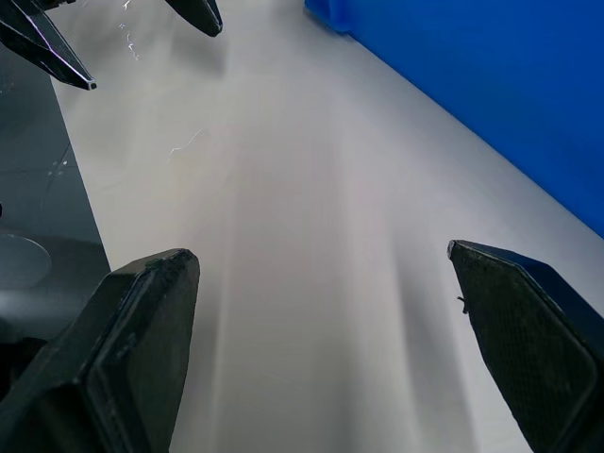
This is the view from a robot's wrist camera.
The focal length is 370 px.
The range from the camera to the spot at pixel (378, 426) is 5.0 inches.
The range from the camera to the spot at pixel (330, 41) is 9.3 inches.
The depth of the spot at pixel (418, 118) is 7.7 inches.
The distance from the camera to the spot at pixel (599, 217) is 5.7 inches.
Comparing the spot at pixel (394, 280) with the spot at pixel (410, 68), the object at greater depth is the spot at pixel (410, 68).
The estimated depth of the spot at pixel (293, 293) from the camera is 6.1 inches.
